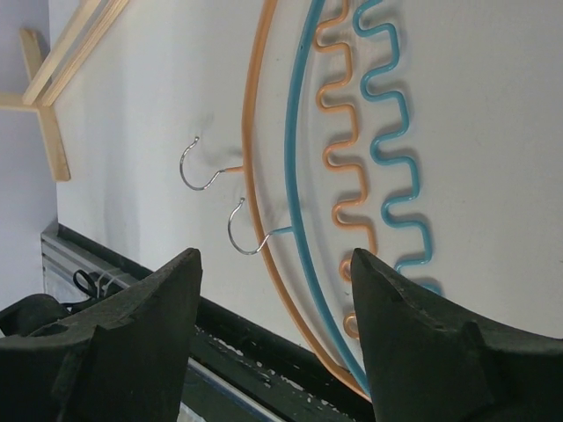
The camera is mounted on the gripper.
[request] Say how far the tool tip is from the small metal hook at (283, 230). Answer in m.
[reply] It's 0.185 m.
